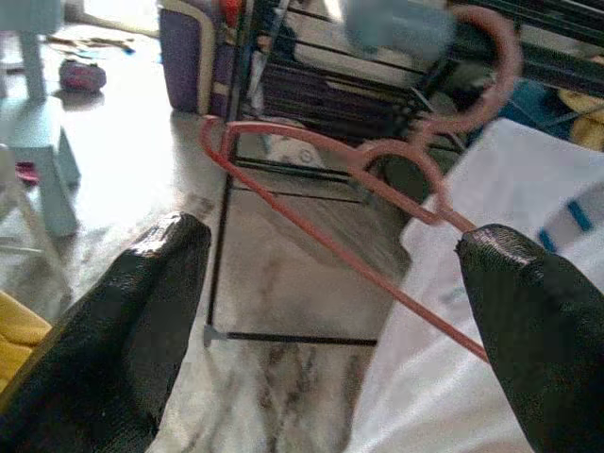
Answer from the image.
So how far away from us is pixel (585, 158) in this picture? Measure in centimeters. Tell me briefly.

The distance between the lens and pixel (585, 158) is 31.3 centimeters.

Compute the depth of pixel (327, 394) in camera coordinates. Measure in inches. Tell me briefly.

The camera is separated from pixel (327, 394) by 34.0 inches.

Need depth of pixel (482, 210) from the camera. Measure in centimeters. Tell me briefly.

The distance from the camera to pixel (482, 210) is 39.8 centimeters.

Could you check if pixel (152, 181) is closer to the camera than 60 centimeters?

no

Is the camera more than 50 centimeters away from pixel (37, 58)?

yes

